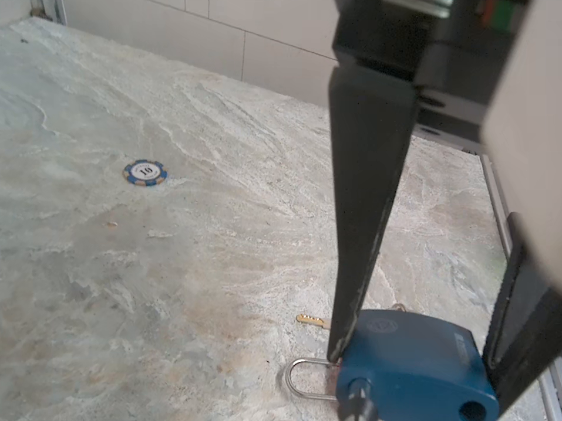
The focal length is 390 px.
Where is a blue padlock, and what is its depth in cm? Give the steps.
Pixel: (411, 352)
Opposite edges: (342, 356), (489, 384)
Span in pixels = sqrt((489 - 342)**2 + (384 - 356)**2) = 150 px
Actual span ~ 4.1 cm
Distance from the camera = focal length * actual span / span in pixels = 390 * 4.1 / 150 = 10.7 cm
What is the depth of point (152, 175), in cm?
41.1
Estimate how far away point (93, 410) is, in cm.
25.0
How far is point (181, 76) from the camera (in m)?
0.57
